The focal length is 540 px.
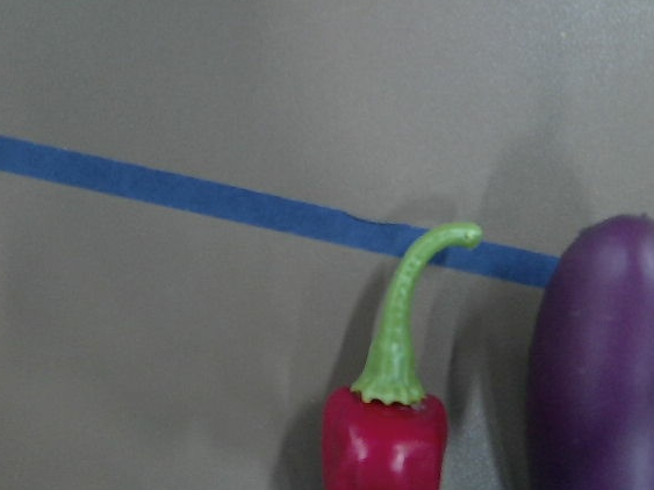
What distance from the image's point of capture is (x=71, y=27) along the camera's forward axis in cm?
15.4

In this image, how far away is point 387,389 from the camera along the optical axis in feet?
0.441

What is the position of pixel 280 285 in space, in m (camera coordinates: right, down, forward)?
(-0.014, 0.012, 0.158)

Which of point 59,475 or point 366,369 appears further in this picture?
point 59,475

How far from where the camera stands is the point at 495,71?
15.3 cm

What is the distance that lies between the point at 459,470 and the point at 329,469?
0.051m

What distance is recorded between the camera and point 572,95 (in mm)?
154

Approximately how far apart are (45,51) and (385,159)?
10.2cm

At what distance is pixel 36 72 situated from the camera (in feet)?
0.509

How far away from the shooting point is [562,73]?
0.502ft

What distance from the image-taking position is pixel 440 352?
0.159 meters

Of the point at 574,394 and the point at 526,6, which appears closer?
the point at 574,394

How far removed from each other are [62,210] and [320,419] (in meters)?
0.097

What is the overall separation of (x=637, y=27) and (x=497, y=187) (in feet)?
0.200

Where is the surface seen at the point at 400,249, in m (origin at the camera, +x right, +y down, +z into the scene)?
(0.021, 0.001, 0.157)

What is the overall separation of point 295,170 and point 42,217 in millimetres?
74

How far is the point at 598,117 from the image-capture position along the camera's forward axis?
15.4 cm

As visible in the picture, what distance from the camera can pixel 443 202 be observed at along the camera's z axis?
0.156 metres

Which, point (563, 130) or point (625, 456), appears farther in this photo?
point (563, 130)

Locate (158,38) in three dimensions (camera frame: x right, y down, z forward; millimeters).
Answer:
(-48, -59, 154)

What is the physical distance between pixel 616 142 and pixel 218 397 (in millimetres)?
138
